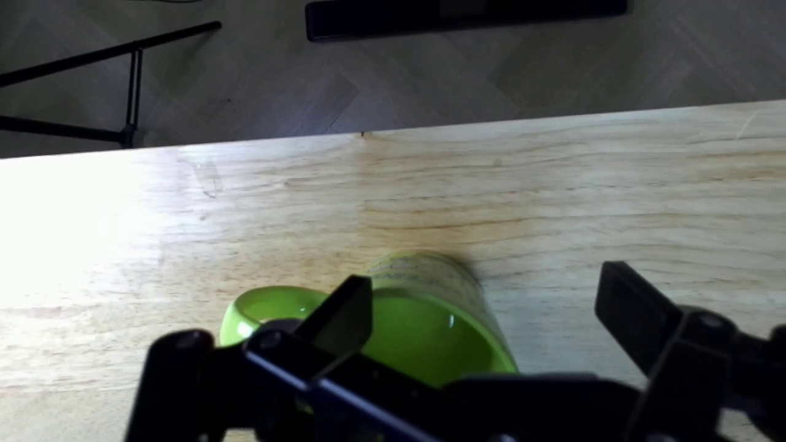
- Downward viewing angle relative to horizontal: 82 degrees
